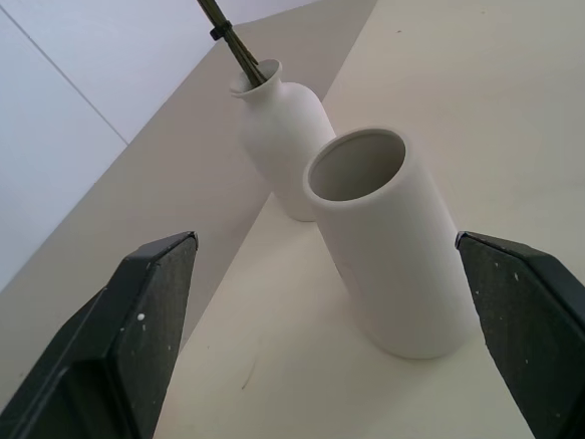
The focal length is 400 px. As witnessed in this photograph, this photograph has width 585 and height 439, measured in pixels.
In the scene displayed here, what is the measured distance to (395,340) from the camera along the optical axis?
0.24 m

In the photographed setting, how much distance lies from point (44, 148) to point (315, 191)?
58.3 cm

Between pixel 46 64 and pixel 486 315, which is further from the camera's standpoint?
pixel 46 64

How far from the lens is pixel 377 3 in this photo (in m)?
0.64

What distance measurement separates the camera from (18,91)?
574 millimetres

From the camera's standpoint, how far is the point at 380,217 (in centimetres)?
17.3

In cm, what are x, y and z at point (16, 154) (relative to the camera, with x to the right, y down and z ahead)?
(-41.2, -9.8, 57.5)

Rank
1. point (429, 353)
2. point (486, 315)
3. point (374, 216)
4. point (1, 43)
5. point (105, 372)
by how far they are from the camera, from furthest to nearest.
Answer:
1. point (1, 43)
2. point (429, 353)
3. point (374, 216)
4. point (486, 315)
5. point (105, 372)

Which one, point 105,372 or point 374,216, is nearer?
point 105,372

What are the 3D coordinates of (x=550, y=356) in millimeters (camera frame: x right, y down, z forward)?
(45, 24, 68)

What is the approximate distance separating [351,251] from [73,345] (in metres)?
0.15

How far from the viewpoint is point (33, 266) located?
57.8cm

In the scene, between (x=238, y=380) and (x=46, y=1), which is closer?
(x=238, y=380)

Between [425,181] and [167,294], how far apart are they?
0.14 meters

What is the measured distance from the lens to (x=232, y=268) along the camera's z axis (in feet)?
1.26

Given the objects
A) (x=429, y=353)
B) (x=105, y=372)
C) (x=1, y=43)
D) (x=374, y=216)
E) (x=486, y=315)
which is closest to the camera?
(x=105, y=372)

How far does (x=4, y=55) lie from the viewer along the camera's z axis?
1.824 feet

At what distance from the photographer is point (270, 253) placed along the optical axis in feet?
1.23

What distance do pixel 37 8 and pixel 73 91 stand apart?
0.417ft

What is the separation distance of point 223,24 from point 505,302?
26.7cm

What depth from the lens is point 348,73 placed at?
527 millimetres

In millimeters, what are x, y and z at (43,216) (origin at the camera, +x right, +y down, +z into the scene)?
(-393, -5, 611)
